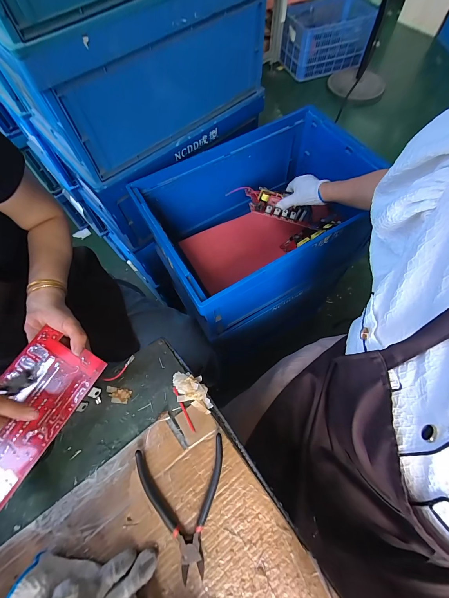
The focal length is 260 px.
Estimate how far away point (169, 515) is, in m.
0.321
